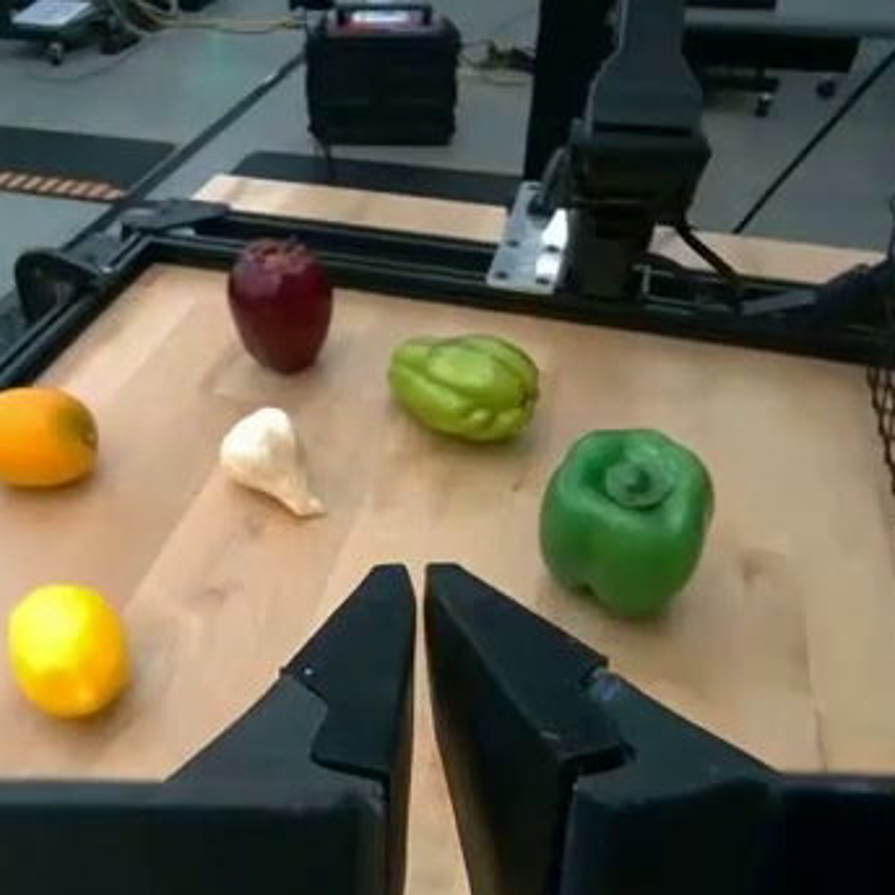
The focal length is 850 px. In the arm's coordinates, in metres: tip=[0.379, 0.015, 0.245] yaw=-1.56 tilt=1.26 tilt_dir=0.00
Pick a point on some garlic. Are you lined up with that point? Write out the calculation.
Garlic: at (261, 459)
Spot straight below the gripper: below the picture
Error right in the picture ≈ -0.051 m
Error up in the picture ≈ 0.303 m
Picture right, in the arm's axes = (cos(yaw), sin(yaw)) = (cos(-1.56), sin(-1.56)) = (0.011, -1.000)
Picture up, in the arm's axes = (-sin(yaw), cos(yaw)) = (1.000, 0.011)
Move = error right × picture right + error up × picture up = -0.051 × (0.011, -1.000) + 0.303 × (1.000, 0.011) = (0.302, 0.054) m
Goal = tip + move = (0.379, 0.015) + (0.302, 0.054) = (0.681, 0.069) m
Length of the move = √(0.302² + 0.054²) = 0.307 m
Lined up (within 0.02 m)? 0.307 ≥ 0.02, so no
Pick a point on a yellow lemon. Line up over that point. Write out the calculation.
Yellow lemon: at (71, 659)
Spot straight below the gripper: below the picture
Error right in the picture ≈ -0.123 m
Error up in the picture ≈ 0.161 m
Picture right, in the arm's axes = (cos(yaw), sin(yaw)) = (cos(-1.56), sin(-1.56)) = (0.011, -1.000)
Picture up, in the arm's axes = (-sin(yaw), cos(yaw)) = (1.000, 0.011)
Move = error right × picture right + error up × picture up = -0.123 × (0.011, -1.000) + 0.161 × (1.000, 0.011) = (0.160, 0.125) m
Goal = tip + move = (0.379, 0.015) + (0.160, 0.125) = (0.539, 0.140) m
Length of the move = √(0.160² + 0.125²) = 0.203 m
Lined up to begin with (within 0.02 m)? 0.203 ≥ 0.02, so no
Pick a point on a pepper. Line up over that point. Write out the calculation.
Pepper: at (630, 495)
Spot straight below the gripper: below the picture
Error right in the picture ≈ 0.125 m
Error up in the picture ≈ 0.222 m
Picture right, in the arm's axes = (cos(yaw), sin(yaw)) = (cos(-1.56), sin(-1.56)) = (0.011, -1.000)
Picture up, in the arm's axes = (-sin(yaw), cos(yaw)) = (1.000, 0.011)
Move = error right × picture right + error up × picture up = 0.125 × (0.011, -1.000) + 0.222 × (1.000, 0.011) = (0.223, -0.123) m
Goal = tip + move = (0.379, 0.015) + (0.223, -0.123) = (0.602, -0.108) m
Length of the move = √(0.223² + (-0.123)²) = 0.255 m
Lined up to begin with (within 0.02 m)? 0.255 ≥ 0.02, so no
